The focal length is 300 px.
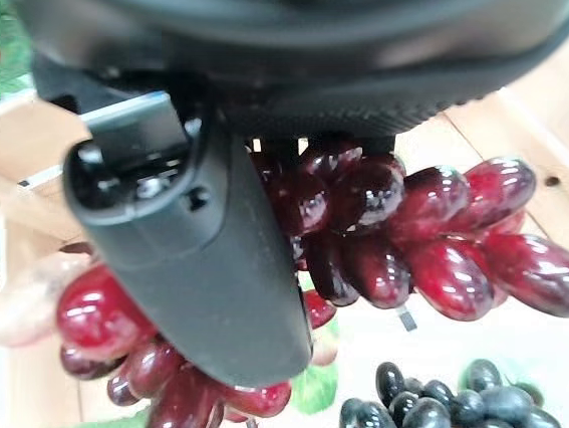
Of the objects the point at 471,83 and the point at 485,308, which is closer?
the point at 471,83

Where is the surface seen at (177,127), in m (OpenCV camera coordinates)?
(-0.019, -0.015, 0.053)

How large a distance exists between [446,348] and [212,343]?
0.20 metres

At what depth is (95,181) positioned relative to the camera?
0.06 metres

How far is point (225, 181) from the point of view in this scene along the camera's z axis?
0.188 ft

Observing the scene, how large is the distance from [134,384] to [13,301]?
0.243 feet

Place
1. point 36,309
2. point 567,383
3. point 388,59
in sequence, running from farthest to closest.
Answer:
point 567,383, point 36,309, point 388,59

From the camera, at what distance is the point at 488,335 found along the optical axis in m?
0.20

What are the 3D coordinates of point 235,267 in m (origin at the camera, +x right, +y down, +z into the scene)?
(-0.011, 0.011, 0.063)

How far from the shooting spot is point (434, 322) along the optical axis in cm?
21.3

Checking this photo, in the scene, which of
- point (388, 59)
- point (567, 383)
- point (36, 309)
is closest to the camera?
point (388, 59)

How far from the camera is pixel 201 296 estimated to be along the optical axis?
63 millimetres

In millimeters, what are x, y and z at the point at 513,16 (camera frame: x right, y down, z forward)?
(35, -30, 46)

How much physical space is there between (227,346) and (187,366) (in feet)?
0.10

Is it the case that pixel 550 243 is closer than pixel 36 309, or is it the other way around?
pixel 550 243

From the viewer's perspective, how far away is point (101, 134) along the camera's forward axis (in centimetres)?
5.2

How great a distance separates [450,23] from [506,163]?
7.2 centimetres

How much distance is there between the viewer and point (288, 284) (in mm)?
81

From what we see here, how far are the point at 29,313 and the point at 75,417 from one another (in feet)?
0.52

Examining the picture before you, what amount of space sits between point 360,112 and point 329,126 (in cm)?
1.0

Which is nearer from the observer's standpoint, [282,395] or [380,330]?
[282,395]

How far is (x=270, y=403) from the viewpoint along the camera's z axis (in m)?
0.10

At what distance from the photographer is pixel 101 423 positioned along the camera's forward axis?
218 mm
